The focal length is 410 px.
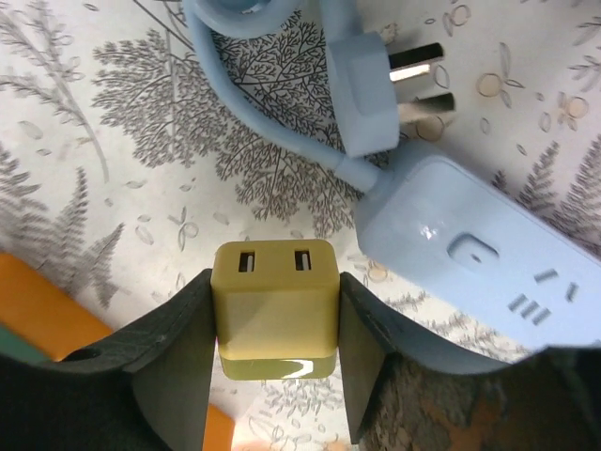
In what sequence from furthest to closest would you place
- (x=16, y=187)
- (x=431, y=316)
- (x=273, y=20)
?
(x=431, y=316) > (x=16, y=187) > (x=273, y=20)

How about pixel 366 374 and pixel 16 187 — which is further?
pixel 16 187

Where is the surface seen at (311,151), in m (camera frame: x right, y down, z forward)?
(0.004, -0.027, 0.147)

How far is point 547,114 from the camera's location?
0.153 m

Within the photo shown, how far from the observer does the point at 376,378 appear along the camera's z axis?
82 mm

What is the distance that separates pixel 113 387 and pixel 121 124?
12.5cm

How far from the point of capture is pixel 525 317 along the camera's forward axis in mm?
161

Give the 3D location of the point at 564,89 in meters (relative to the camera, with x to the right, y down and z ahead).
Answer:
(0.094, -0.048, 0.149)

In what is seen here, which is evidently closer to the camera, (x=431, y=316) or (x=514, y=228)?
(x=514, y=228)

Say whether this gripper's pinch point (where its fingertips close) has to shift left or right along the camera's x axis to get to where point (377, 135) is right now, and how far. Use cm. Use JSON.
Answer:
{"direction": "right", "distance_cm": 3.1}

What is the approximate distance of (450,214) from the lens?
0.140 meters

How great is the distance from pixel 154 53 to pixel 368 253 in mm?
104

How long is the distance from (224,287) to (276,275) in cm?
1.6

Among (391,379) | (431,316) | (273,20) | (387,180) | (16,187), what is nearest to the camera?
(391,379)

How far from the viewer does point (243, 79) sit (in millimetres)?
145

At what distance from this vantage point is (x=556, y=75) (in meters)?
0.147

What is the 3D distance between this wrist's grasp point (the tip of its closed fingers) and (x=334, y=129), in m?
0.060

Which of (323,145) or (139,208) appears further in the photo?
(139,208)

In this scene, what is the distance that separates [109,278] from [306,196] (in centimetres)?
10.1

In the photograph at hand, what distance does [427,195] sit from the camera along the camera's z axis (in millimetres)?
137

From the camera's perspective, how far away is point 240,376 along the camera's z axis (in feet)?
0.456

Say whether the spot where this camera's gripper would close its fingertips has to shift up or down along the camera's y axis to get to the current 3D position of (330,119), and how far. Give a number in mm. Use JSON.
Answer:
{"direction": "up", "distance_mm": 59}

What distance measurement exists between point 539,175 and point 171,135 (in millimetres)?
145

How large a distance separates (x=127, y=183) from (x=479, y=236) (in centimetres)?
13.6

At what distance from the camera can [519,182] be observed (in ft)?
0.543

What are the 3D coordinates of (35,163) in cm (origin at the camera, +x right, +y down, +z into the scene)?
(-10.8, -2.5, 15.9)

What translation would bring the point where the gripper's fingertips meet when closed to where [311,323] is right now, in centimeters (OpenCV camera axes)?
(1.2, 1.1, -2.0)
